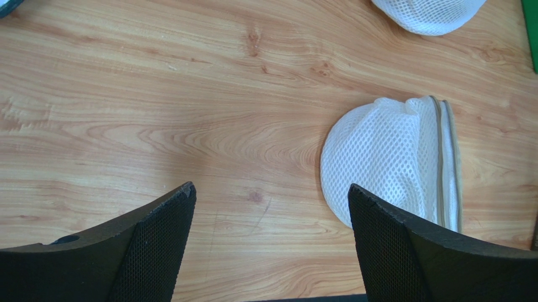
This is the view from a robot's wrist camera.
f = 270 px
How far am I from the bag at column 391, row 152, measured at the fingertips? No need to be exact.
7 in away.
